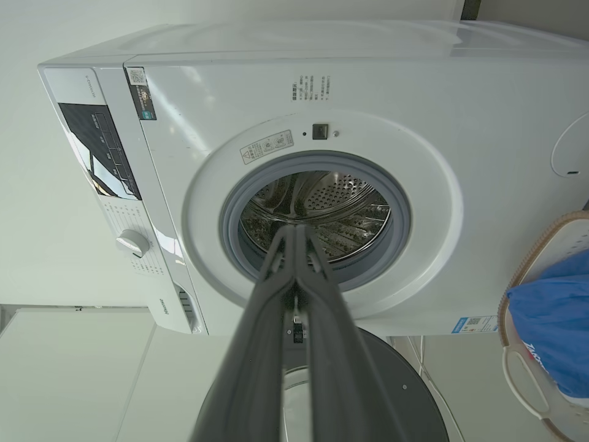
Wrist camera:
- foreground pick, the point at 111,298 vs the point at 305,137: point at 305,137
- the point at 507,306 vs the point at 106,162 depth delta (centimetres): 9.4
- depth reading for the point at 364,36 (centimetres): 50.4
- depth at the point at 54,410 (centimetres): 113.5
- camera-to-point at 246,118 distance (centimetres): 39.4
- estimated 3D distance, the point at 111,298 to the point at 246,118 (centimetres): 150.8
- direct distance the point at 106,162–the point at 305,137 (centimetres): 29.7
